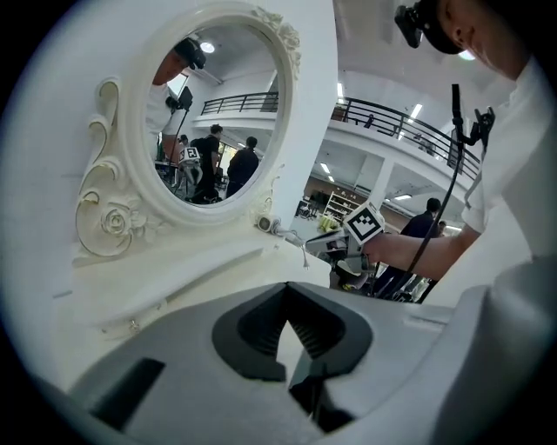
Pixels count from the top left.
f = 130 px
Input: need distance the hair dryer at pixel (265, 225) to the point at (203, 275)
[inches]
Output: Around 13 in, point to point.
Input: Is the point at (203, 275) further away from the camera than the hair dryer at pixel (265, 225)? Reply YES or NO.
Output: NO
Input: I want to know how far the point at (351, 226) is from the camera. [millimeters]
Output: It's roughly 255 mm from the lens.
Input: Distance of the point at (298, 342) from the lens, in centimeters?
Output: 27 cm or so.
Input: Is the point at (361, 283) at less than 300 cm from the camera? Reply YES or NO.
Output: YES
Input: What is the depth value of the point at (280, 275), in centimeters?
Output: 51 cm, roughly.
